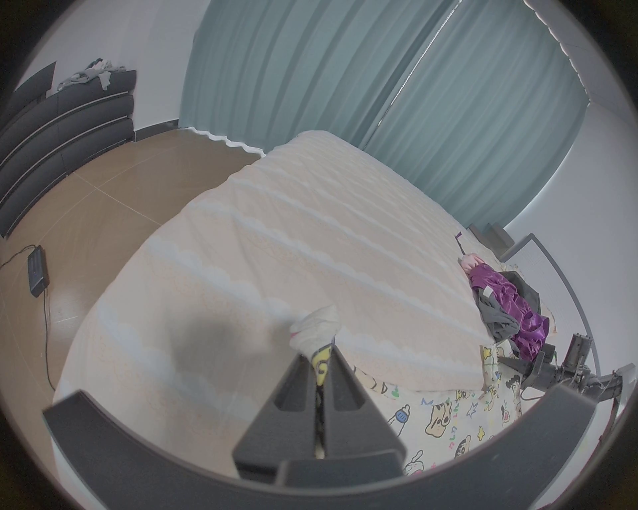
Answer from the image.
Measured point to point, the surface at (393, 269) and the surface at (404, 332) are 9.6 centimetres apart.
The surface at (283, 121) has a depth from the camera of 108.2 centimetres.
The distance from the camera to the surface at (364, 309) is 17.1 centimetres.
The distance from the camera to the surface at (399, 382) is 13.0 centimetres.
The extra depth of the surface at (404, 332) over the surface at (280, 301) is 3.3 centimetres.
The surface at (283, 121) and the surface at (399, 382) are 150.7 centimetres apart.
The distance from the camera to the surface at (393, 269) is 24.1 centimetres.
